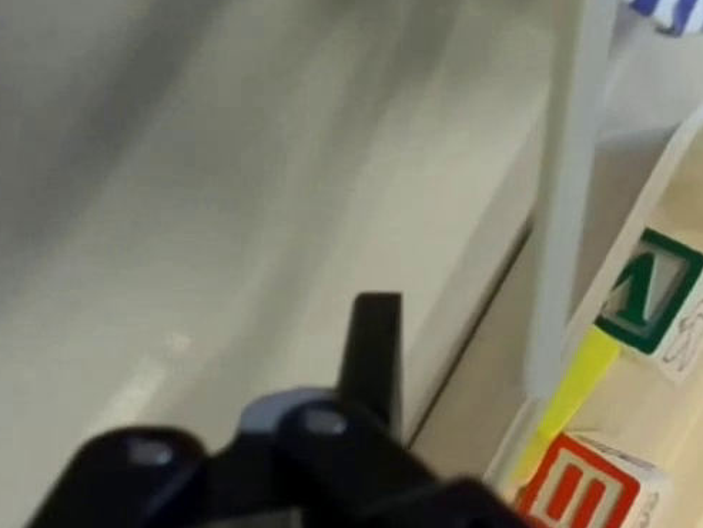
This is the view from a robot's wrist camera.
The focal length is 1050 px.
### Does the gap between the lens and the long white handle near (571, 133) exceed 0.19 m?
no

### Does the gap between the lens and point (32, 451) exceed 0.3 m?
no

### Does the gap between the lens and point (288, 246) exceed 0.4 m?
no

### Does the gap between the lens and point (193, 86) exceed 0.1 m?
yes

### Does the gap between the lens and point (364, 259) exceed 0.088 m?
yes

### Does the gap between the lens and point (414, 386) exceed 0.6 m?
no

